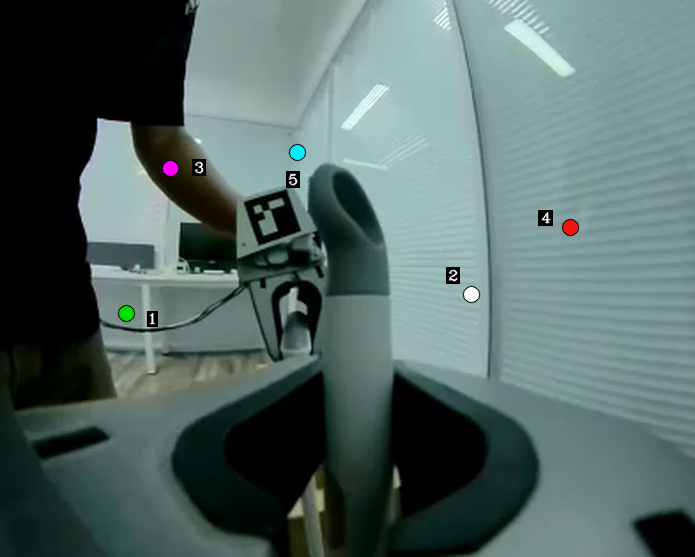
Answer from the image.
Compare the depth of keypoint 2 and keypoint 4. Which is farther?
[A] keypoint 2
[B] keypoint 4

A

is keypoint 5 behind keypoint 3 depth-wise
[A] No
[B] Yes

B

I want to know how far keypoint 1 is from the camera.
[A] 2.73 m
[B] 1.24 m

A

